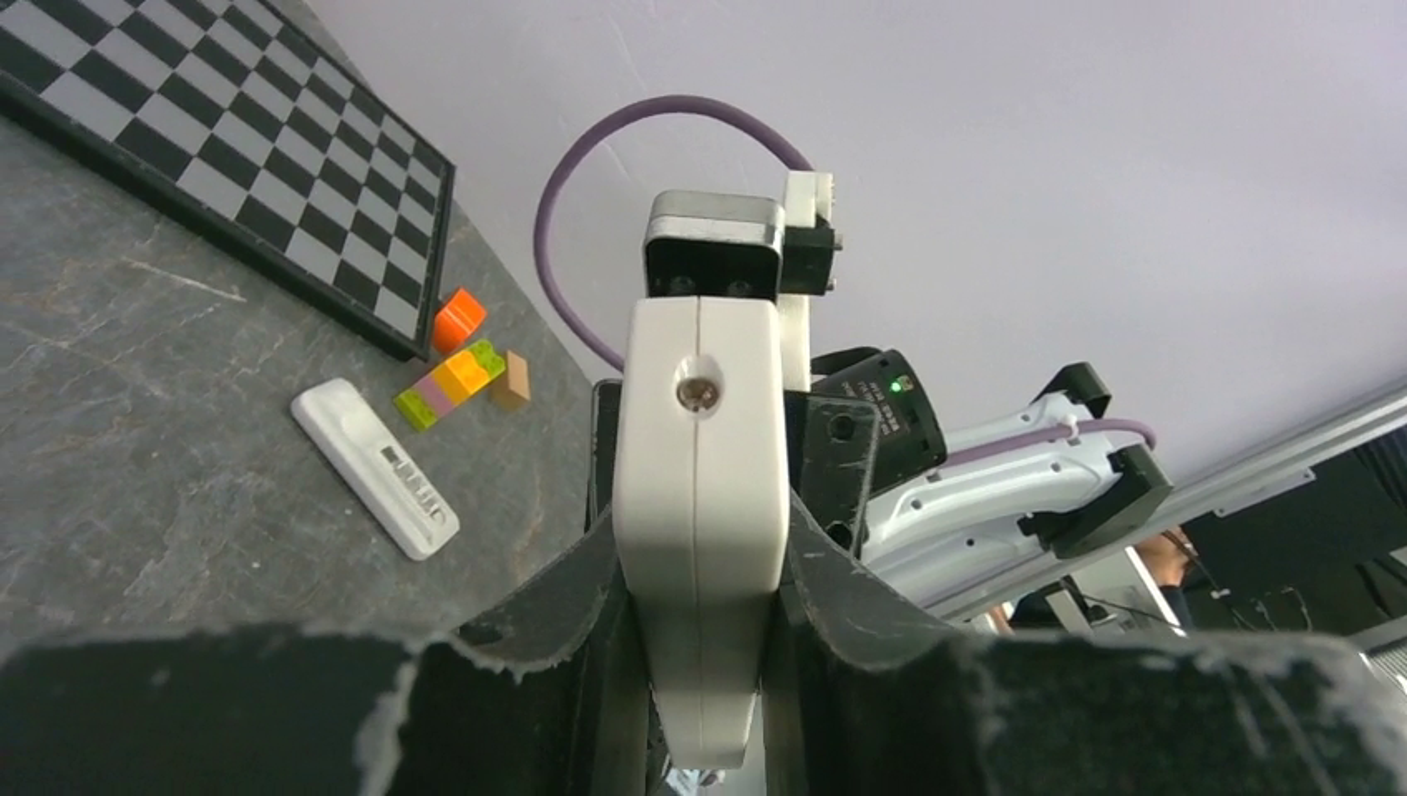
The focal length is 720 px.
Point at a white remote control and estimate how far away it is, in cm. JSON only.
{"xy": [334, 415], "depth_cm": 45.8}
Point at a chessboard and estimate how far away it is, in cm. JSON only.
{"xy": [183, 90], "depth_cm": 48.7}
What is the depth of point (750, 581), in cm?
9.4
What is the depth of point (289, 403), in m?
0.455
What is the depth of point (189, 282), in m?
0.439
